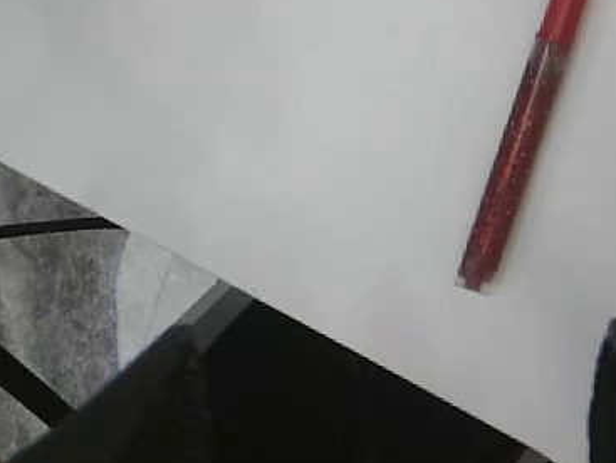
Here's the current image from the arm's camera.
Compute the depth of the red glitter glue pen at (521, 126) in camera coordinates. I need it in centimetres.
Around 29.7 cm.

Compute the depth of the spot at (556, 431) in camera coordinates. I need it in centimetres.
Around 31.4 cm.

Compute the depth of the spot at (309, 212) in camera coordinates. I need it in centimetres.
Around 35.0 cm.

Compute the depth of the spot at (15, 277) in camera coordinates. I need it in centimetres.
Around 137.3 cm.

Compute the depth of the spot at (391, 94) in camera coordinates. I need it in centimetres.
Around 33.0 cm.

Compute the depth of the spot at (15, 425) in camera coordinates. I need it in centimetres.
Around 139.7 cm.

